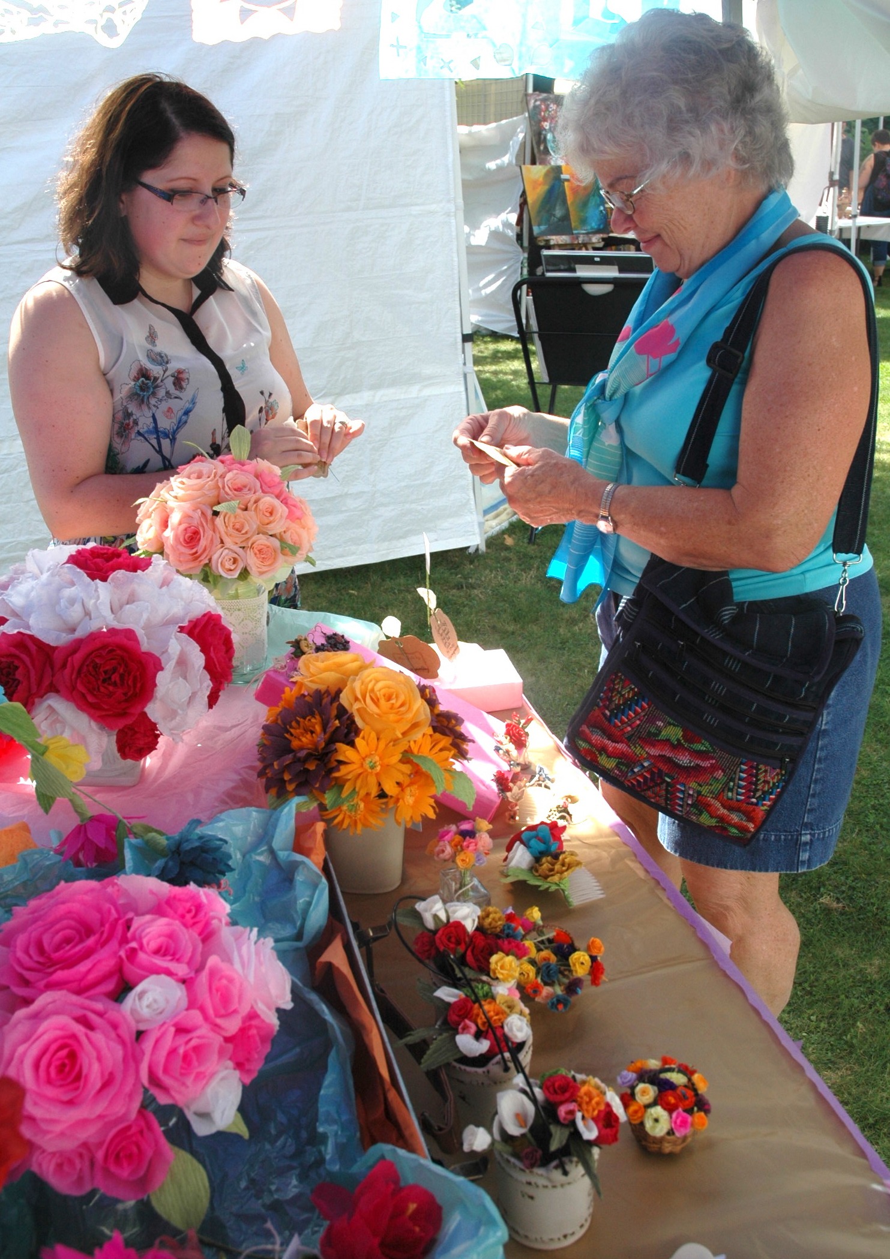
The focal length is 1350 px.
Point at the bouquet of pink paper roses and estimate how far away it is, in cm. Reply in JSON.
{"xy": [227, 519], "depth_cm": 162.1}
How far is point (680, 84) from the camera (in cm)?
153.1
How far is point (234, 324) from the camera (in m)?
2.049
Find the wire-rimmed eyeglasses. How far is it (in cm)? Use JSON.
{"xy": [198, 198], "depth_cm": 187.5}
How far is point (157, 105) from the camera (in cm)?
183.4
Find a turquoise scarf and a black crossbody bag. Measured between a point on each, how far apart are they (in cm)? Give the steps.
Turquoise scarf: pixel (653, 360), depth ~ 166.3 cm
Black crossbody bag: pixel (719, 652), depth ~ 160.1 cm
Gap across the image ~ 36.6 cm
Depth gap = 166.3 - 160.1 = 6.2 cm
Total distance = sqrt(gap across the image**2 + depth gap**2) = sqrt(36.6**2 + 6.2**2) = 37.1 cm
